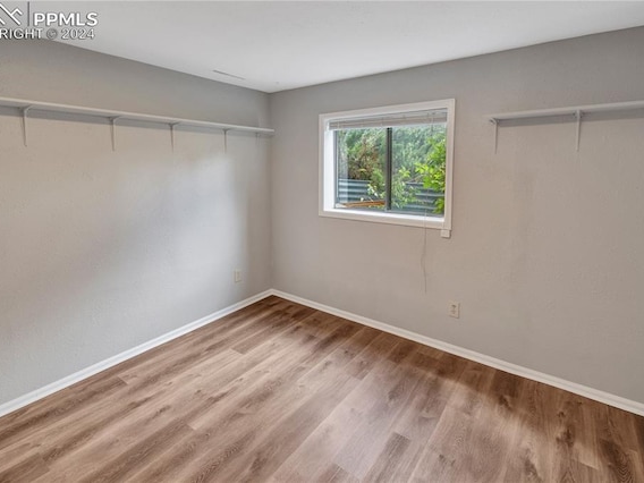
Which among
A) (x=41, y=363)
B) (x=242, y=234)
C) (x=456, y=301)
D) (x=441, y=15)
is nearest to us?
(x=441, y=15)

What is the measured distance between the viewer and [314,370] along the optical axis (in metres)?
2.68

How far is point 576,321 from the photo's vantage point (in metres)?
2.37

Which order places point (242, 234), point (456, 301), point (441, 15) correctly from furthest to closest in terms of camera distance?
point (242, 234) → point (456, 301) → point (441, 15)

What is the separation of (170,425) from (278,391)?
69cm

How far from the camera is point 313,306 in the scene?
151 inches

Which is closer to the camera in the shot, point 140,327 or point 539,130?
point 539,130

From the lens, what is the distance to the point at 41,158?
7.33 ft

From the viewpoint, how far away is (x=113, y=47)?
237cm

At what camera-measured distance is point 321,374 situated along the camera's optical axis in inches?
103

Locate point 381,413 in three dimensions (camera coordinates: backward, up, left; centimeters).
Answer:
(-221, -107, -37)

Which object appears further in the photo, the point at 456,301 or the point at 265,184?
the point at 265,184

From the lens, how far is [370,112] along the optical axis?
315 cm

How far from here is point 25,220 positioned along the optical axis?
2197mm

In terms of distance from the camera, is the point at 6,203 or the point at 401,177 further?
the point at 401,177

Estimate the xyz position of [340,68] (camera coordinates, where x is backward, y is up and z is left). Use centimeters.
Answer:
(-288, 141, -15)

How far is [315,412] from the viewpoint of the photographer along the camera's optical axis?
7.28 feet

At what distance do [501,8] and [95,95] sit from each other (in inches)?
102

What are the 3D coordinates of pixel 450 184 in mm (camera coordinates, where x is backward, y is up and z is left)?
(-2791, 451, -1013)

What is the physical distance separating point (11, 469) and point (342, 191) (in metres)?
3.12

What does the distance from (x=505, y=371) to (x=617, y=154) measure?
1.64 metres

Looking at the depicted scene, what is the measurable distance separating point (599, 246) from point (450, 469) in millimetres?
1643

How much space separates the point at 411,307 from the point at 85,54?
3.12 metres
